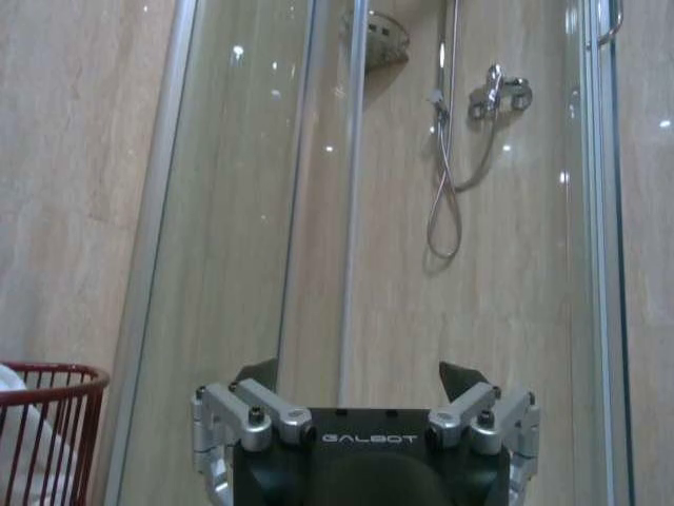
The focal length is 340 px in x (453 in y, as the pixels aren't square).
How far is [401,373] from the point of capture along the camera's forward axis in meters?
1.058

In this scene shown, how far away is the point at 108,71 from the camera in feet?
2.210

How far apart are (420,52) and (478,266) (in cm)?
62.4

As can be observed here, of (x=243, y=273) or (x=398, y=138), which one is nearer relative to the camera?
(x=243, y=273)

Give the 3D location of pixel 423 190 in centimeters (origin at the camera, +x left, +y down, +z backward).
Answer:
(-28.4, -17.4, -117.6)

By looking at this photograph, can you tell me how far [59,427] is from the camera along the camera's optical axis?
0.427 meters

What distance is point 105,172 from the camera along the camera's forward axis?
0.661m

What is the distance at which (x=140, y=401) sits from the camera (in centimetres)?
62.0

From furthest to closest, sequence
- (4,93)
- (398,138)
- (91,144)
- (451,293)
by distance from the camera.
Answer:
(398,138) > (451,293) > (91,144) > (4,93)

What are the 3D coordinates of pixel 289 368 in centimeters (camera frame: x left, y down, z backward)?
(7.3, 11.6, -47.8)

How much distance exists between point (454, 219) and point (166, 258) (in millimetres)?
841

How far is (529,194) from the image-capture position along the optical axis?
3.320ft

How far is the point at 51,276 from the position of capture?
0.588m

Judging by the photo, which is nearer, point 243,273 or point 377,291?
point 243,273

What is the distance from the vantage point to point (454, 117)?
3.794 ft

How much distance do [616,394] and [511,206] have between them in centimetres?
53.1

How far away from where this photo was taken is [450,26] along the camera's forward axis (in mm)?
1149

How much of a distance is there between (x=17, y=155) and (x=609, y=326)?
3.444 ft

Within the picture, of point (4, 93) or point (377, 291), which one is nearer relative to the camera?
point (4, 93)

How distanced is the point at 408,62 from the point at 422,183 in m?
0.372

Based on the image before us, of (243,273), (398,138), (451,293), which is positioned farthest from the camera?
(398,138)

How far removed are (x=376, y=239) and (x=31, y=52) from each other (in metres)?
0.944

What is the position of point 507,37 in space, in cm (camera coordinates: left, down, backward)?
(-51.6, -51.4, -105.6)
